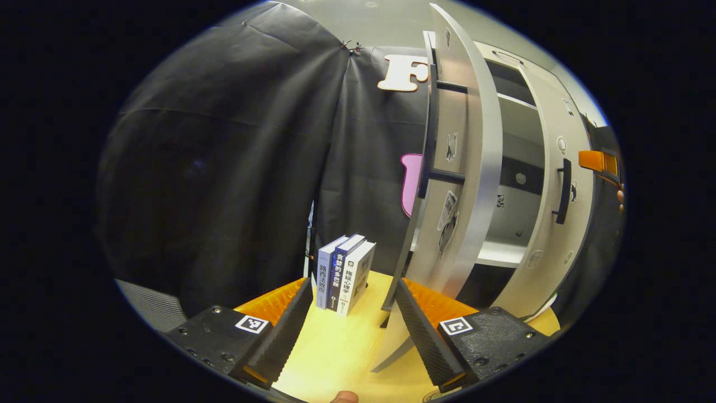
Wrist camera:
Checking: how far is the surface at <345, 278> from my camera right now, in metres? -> About 0.428 m.
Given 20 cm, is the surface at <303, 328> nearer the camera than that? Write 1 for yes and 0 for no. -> 0
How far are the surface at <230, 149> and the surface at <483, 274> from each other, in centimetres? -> approx 92.8 cm
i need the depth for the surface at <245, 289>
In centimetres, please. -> Depth: 44.6 cm.
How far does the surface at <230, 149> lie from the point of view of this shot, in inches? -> 14.1 in, roughly.
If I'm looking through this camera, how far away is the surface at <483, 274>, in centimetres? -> Roughly 49.5 cm.
